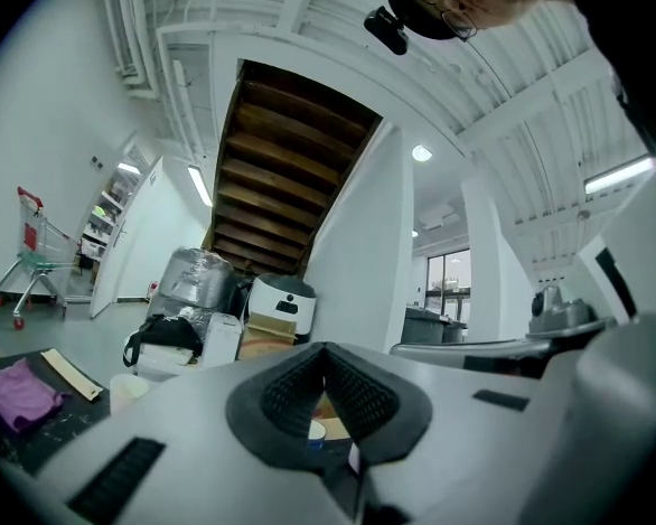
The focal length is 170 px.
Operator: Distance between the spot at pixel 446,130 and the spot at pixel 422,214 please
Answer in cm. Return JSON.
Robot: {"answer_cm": 603.2}
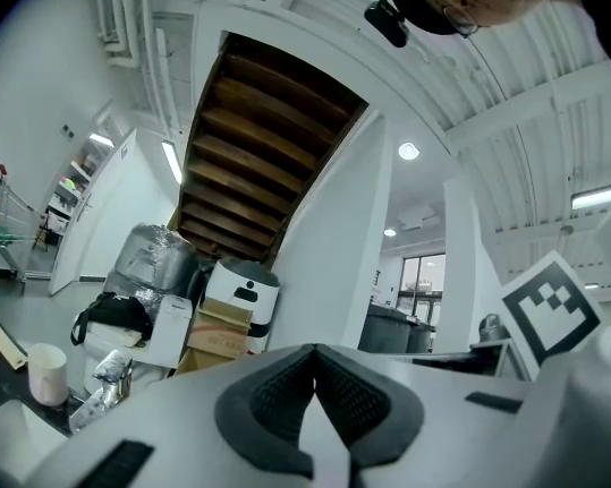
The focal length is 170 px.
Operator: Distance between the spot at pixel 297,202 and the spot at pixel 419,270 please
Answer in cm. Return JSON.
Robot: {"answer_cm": 716.4}
